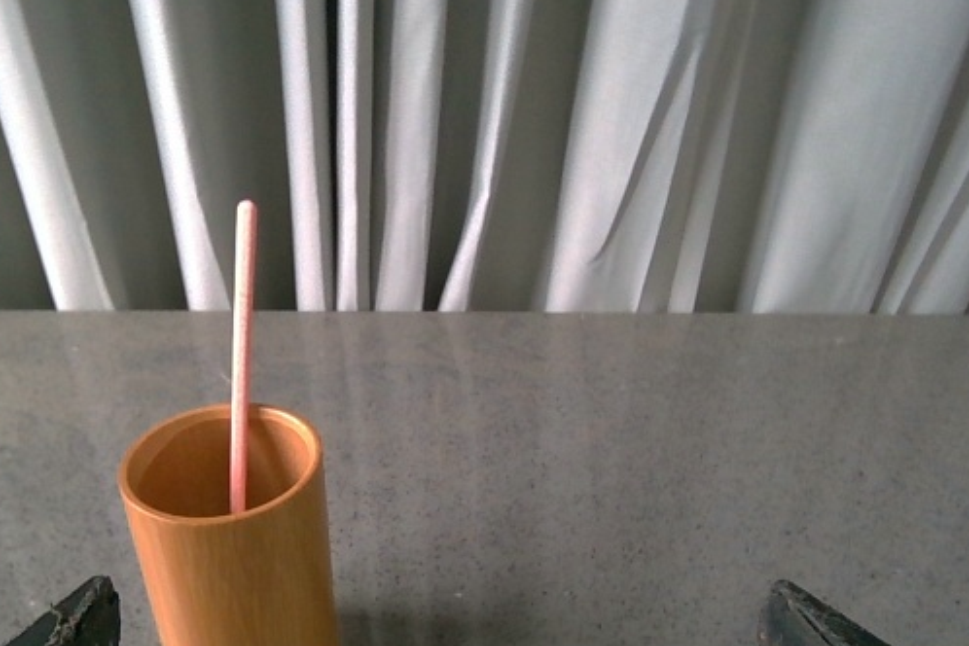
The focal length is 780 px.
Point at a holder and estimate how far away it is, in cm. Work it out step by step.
Position in the image: (234, 596)
Endpoints: (144, 580), (328, 565)
Span in pixels = sqrt((328 - 144)**2 + (580 - 565)**2) = 185 px
Actual span ~ 7.4 cm
Distance = focal length * actual span / span in pixels = 780 * 7.4 / 185 = 31.2 cm
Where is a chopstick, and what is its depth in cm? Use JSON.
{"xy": [242, 351], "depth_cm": 33.4}
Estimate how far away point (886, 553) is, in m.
0.440
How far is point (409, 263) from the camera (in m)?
0.680
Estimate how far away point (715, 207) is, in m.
0.646
